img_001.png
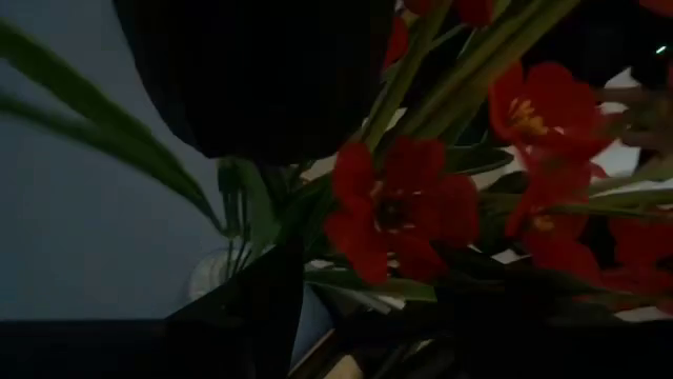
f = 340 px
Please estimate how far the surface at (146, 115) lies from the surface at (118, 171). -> approx. 7.6 cm
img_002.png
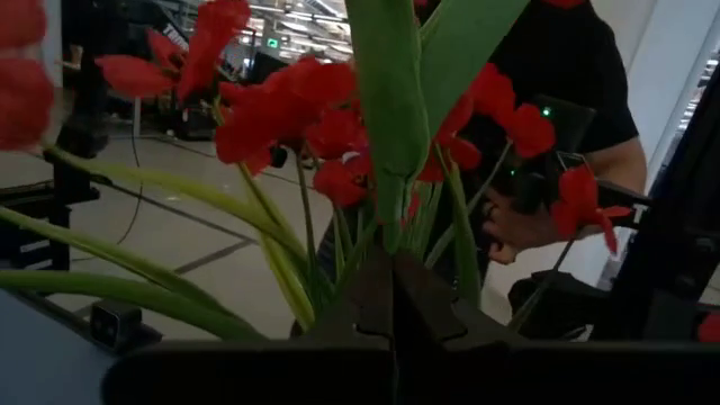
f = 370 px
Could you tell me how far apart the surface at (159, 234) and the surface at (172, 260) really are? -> approx. 42.1 cm
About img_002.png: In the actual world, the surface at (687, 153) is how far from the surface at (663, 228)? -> approx. 3.8 cm
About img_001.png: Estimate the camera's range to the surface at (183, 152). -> approx. 36.3 cm
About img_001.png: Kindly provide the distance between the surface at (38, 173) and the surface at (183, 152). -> approx. 12.1 cm
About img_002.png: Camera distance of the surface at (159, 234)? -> approx. 262.4 cm
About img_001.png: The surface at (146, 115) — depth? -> approx. 36.2 cm
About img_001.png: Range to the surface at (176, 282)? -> approx. 30.0 cm
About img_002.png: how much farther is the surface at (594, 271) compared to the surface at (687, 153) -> approx. 208.7 cm
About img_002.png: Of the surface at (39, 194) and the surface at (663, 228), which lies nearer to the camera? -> the surface at (663, 228)
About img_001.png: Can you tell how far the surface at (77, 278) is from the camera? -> approx. 26.5 cm
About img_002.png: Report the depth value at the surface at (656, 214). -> approx. 18.7 cm
